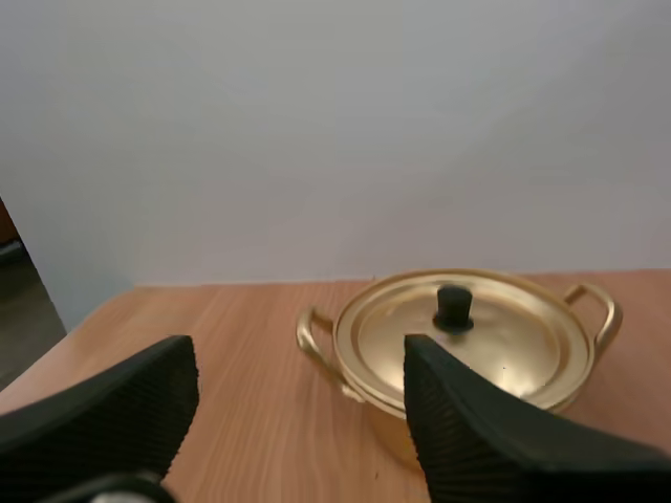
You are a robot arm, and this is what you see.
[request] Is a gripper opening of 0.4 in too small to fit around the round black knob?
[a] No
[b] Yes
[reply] b
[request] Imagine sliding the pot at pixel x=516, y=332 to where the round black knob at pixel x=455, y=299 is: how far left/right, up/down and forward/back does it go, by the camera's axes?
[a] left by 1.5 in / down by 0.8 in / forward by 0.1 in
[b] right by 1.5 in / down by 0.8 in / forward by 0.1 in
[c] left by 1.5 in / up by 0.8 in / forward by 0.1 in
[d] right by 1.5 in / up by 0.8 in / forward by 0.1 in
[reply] c
